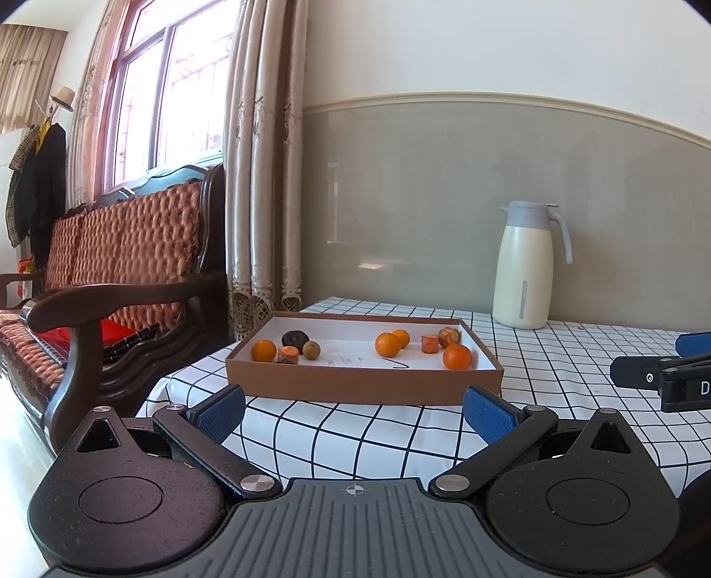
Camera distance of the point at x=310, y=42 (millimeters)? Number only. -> 805
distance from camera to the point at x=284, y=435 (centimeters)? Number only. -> 33.2
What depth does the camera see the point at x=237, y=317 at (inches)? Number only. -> 34.4
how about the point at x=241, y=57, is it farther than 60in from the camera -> no
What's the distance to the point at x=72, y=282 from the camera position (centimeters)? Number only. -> 118.4
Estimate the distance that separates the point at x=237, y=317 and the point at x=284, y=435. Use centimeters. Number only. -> 60.6
